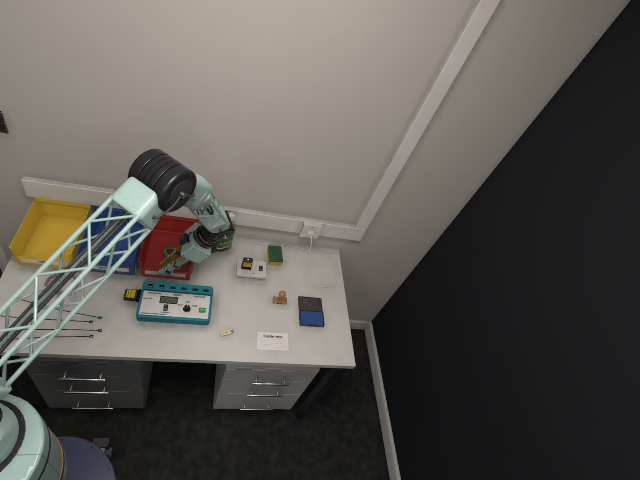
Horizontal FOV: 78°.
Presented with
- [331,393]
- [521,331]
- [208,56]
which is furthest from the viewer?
[331,393]

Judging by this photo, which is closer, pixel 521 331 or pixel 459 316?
pixel 521 331

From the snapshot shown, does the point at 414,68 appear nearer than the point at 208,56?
No

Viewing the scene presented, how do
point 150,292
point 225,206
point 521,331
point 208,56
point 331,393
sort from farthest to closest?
point 331,393
point 225,206
point 150,292
point 521,331
point 208,56

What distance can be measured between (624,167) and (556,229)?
0.910 feet

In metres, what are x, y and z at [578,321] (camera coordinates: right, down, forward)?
(0.809, 0.255, 1.238)

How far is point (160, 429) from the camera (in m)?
1.995

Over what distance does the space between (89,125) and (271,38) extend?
2.333 ft

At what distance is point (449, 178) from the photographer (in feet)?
5.641

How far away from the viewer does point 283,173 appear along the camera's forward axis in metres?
1.619

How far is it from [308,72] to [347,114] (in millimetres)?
214

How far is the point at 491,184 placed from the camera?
170.3 cm

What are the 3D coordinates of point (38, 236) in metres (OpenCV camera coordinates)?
(-1.131, -0.014, 1.590)

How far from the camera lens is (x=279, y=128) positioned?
1.453 m

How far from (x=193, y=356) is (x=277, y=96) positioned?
3.241 ft

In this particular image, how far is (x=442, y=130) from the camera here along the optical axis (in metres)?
1.521

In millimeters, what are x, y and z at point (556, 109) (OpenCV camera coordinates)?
(850, -469, 1423)

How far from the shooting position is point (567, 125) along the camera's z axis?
137.0 centimetres

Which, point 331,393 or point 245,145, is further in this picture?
point 331,393

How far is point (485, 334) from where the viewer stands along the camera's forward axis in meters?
1.623

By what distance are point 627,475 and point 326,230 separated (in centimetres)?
132.3

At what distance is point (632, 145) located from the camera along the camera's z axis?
3.762ft

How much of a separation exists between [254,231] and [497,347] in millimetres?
1155
